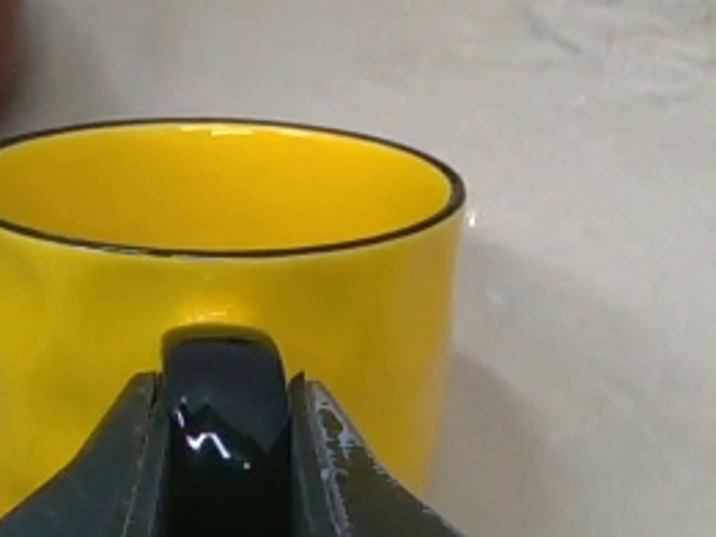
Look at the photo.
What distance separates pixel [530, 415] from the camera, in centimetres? Roughly 25.3 cm.
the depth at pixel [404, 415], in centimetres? Roughly 17.5 cm.
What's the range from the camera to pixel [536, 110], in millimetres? Roughly 294 mm.
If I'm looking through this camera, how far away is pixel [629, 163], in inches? Roughly 11.1 in.
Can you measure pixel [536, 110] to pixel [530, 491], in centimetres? Roughly 10.4 cm.
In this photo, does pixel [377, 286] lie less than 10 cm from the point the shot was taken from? No.
